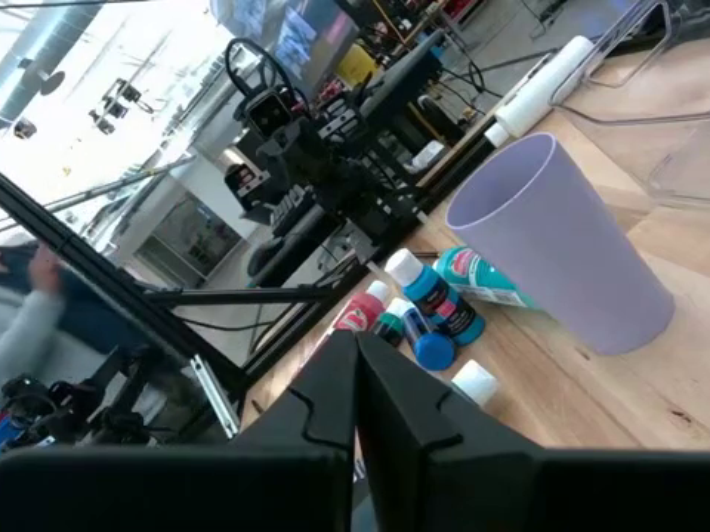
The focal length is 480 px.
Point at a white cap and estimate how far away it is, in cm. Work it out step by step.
Position in the image: (475, 382)
Edge pixels: (460, 369), (491, 396)
Size in the image = √((491 - 460)² + (396 - 369)²) = 41 px
Actual size ≈ 2.7 cm
Depth = focal length · actual size / size in the image = 480 · 2.7 / 41 = 31.6 cm
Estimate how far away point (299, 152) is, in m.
0.56
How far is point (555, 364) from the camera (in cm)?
32.7
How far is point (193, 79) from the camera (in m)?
4.23
